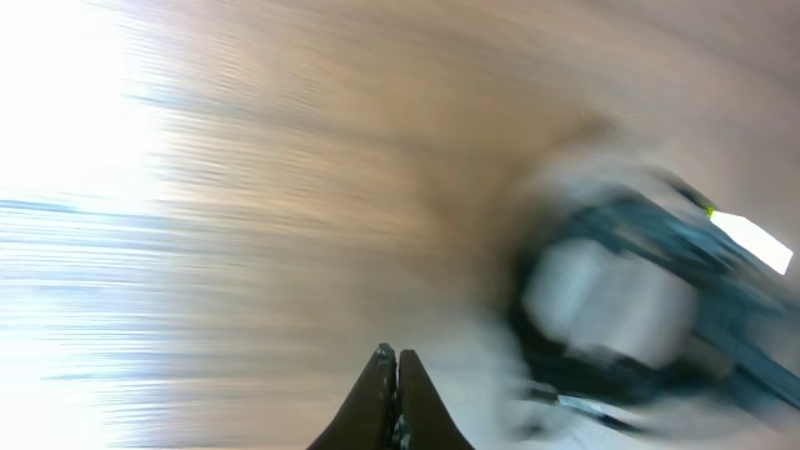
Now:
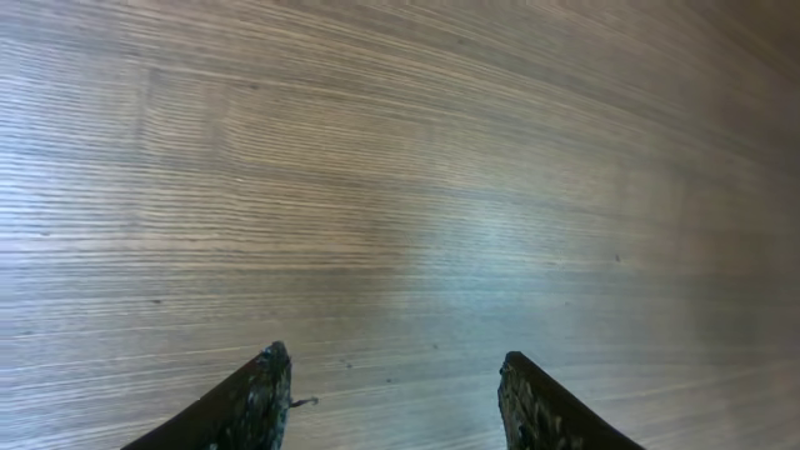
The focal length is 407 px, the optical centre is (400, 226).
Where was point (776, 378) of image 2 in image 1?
out of view
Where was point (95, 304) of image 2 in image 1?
[166, 260]
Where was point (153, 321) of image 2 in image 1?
[220, 284]
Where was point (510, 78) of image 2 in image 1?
[640, 44]
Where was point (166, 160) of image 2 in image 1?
[246, 114]
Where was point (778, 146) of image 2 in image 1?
out of view
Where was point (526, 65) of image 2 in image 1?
[663, 29]
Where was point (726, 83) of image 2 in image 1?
out of view
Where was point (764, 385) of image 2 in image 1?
out of view
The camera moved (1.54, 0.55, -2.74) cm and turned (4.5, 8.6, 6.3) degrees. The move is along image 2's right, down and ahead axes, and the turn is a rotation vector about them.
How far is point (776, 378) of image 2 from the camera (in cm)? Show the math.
Match in image 1: out of view, so can't triangulate
Depth by eye ≈ 52.6 cm
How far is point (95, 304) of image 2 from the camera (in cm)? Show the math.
Match in image 1: (166, 260)
Lens distortion: small
Without the rotation = (166, 260) rotated by (-4.5, -8.6, -6.3) degrees = (80, 330)
Parallax in y = 330 − 304 = 26 px
Pixels from centre = 330 − 226 = 104 px
Depth = (focal length × move down − pixels from centre × move ahead) ÷ parallax = (407 × 0.55 − 104 × (-2.74)) ÷ 26 = (223.85 − (-284.96)) ÷ 26 = 508.81 ÷ 26 = 19.6 cm
